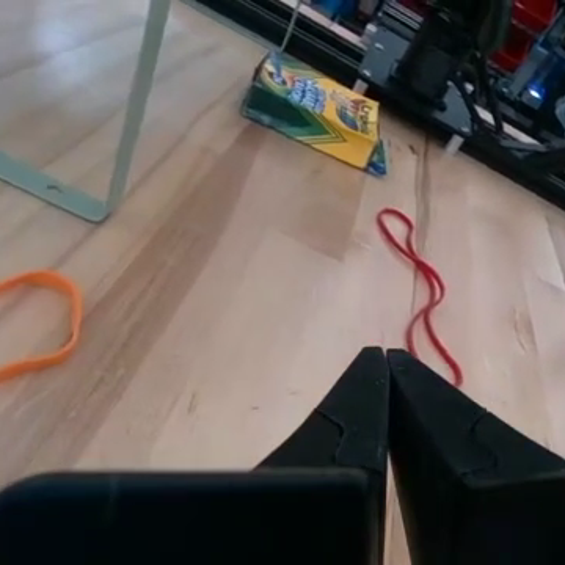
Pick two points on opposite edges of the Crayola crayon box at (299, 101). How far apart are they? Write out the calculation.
True size: about 10.0 cm
Opposite edges: (252, 80), (379, 138)
Size in the image = sqrt((379 - 252)^2 + (138 - 80)^2) = 140 px
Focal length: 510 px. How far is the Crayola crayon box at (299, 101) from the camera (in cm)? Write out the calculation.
Depth = focal length * true size / size in the image = 510 * 10.0 / 140 = 36.4 cm
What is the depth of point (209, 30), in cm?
43.7
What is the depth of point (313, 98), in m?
0.381
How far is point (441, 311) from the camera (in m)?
0.305
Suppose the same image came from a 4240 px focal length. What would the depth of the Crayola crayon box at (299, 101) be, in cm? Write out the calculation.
Depth = focal length * true size / size in the image = 4240 * 10.0 / 140 = 302.9 cm
